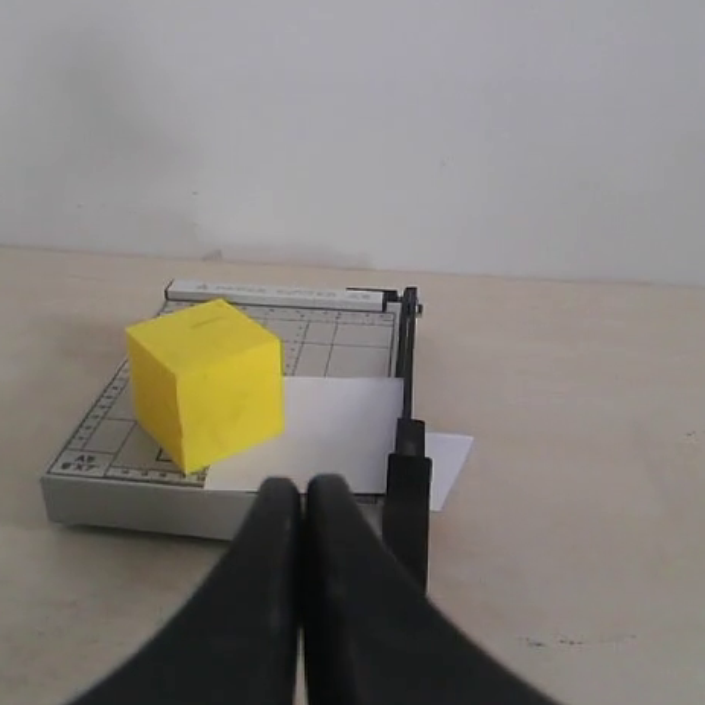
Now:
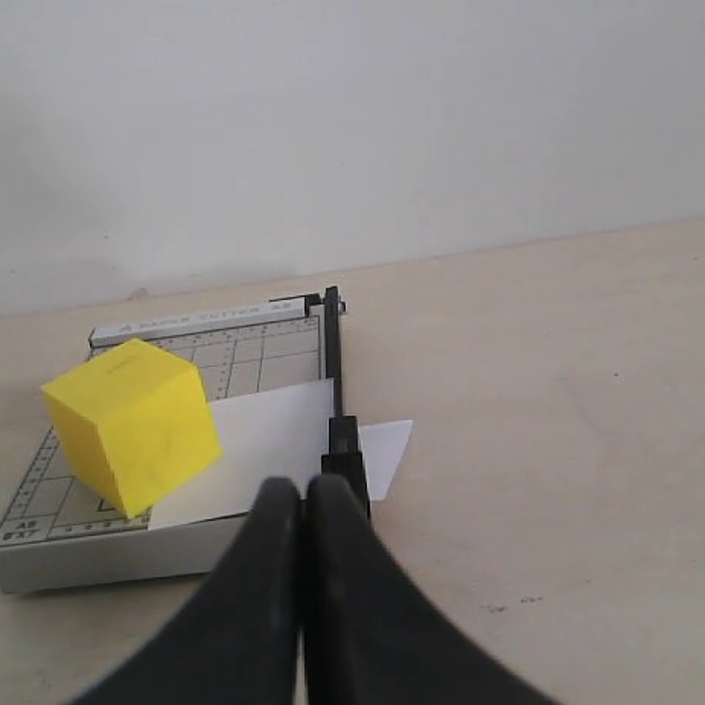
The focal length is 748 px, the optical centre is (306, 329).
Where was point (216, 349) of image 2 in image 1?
[289, 326]
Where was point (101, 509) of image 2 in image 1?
[159, 458]
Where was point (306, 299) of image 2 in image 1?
[385, 294]
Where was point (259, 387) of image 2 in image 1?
[327, 372]
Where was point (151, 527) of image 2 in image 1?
[206, 487]
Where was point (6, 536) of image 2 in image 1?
[64, 466]
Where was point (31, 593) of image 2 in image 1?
[78, 525]
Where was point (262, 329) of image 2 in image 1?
[336, 315]
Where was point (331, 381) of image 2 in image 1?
[401, 381]
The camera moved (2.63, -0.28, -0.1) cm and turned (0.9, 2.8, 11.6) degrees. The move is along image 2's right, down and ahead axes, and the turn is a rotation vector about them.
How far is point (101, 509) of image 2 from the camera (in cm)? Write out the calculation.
In image 1: (159, 458)
Lens distortion: small
Corrected for the turn = (159, 458) rotated by (-0.9, -2.8, -11.6) degrees = (151, 502)
Parallax in x = 151 − 101 = 50 px
Pixels from centre = 151 − 306 = -155 px
Depth = (focal length × move right − pixels from centre × move ahead) ÷ parallax = (748 × 2.63 − (-155) × (-0.1)) ÷ 50 = (1967.24 − 15.5) ÷ 50 = 1951.74 ÷ 50 = 39.0 cm
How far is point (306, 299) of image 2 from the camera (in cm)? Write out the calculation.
In image 1: (385, 294)
Lens distortion: small
Corrected for the turn = (385, 294) rotated by (-0.9, -2.8, -11.6) degrees = (341, 294)
Parallax in x = 341 − 306 = 35 px
Pixels from centre = 341 − 306 = 35 px
Depth = (focal length × move right − pixels from centre × move ahead) ÷ parallax = (748 × 2.63 − 35 × (-0.1)) ÷ 35 = (1967.24 − (-3.5)) ÷ 35 = 1970.74 ÷ 35 = 56.3 cm
